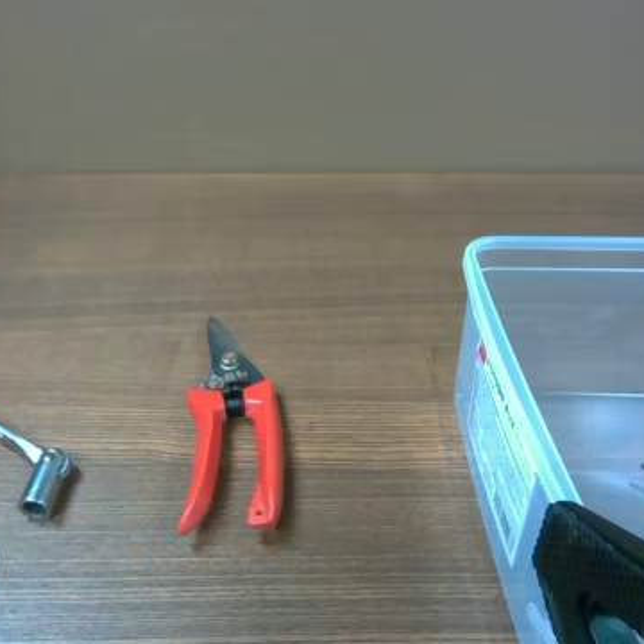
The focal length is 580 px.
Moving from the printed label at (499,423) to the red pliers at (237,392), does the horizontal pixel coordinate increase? No
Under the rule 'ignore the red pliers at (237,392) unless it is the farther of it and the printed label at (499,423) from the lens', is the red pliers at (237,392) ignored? No
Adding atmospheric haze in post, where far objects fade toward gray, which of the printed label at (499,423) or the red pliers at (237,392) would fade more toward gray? The red pliers
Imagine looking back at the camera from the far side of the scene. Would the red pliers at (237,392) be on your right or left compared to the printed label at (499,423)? Right
